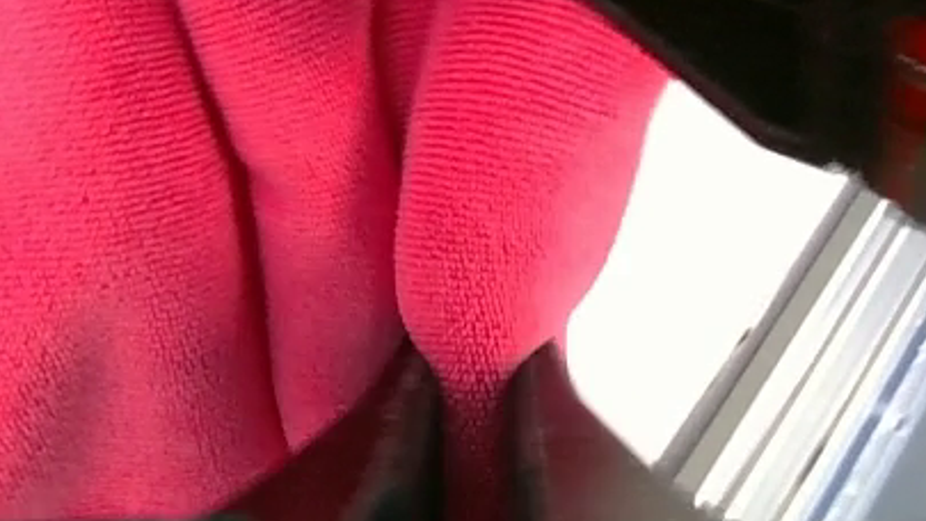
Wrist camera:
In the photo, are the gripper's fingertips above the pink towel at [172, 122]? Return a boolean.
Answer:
False.
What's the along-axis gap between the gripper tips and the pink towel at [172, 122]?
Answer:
Looks like 7 millimeters.
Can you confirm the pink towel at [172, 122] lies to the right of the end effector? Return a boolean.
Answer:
false
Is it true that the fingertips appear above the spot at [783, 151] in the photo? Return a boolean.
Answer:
False.
